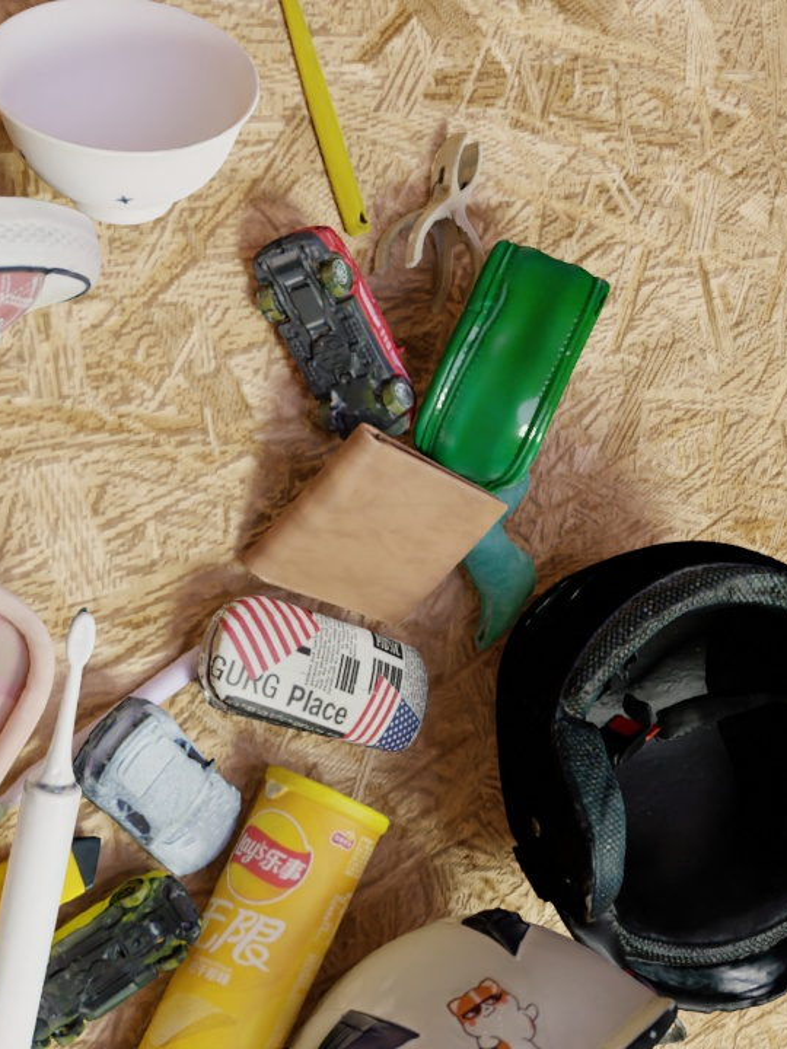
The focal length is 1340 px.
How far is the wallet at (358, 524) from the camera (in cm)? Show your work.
Opposite edges: (244, 563), (504, 505)
True size ≈ 14.3 cm
Size in the image = √((504 - 244)² + (563 - 505)²) = 266 px
Distance from the camera = focal length × true size / size in the image = 1340 × 14.3 / 266 = 72.0 cm
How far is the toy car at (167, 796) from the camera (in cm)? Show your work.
Opposite edges: (93, 726), (228, 843)
True size ≈ 8.8 cm
Size in the image = √((228 - 93)² + (843 - 726)²) = 179 px
Distance from the camera = focal length × true size / size in the image = 1340 × 8.8 / 179 = 65.9 cm
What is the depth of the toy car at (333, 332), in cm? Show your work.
Opposite edges: (284, 235), (395, 438)
True size ≈ 12.1 cm
Size in the image = √((395 - 284)² + (438 - 235)²) = 231 px
Distance from the camera = focal length × true size / size in the image = 1340 × 12.1 / 231 = 70.2 cm
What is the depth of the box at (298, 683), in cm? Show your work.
Opposite edges: (200, 643), (426, 703)
True size ≈ 12.6 cm
Size in the image = √((426 - 200)² + (703 - 643)²) = 234 px
Distance from the camera = focal length × true size / size in the image = 1340 × 12.6 / 234 = 72.2 cm
